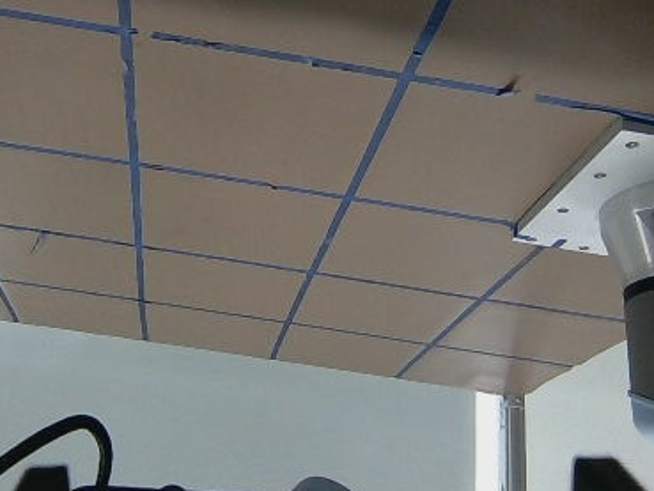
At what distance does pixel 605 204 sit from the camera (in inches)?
33.20

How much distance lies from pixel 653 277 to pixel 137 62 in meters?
0.506

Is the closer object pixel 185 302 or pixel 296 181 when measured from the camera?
pixel 296 181

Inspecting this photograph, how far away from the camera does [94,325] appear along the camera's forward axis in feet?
4.755

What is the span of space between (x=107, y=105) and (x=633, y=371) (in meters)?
0.547

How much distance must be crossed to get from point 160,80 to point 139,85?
23 mm

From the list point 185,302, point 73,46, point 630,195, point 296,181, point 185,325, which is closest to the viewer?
point 73,46

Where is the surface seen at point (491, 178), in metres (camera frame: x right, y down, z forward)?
(0.165, -0.068, 0.840)

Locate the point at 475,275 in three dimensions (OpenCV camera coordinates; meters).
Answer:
(0.191, 0.038, 1.084)

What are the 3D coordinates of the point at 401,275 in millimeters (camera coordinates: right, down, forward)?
(98, 39, 1106)

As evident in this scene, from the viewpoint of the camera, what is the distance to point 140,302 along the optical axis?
51.65 inches

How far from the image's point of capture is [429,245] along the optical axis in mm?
1004

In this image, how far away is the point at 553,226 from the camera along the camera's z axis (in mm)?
903

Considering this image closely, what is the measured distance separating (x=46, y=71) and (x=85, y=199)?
0.878 ft

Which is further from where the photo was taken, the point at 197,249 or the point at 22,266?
the point at 22,266

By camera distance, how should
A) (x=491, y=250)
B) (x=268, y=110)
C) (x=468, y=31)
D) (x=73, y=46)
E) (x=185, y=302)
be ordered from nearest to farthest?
1. (x=468, y=31)
2. (x=73, y=46)
3. (x=268, y=110)
4. (x=491, y=250)
5. (x=185, y=302)

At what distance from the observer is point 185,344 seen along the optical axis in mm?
1504

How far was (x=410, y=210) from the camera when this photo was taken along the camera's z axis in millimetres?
921

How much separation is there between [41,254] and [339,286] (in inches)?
16.81

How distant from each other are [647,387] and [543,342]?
558 mm

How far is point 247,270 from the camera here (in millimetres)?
1135

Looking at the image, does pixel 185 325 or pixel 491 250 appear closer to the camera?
pixel 491 250

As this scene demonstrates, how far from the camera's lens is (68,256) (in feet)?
3.773
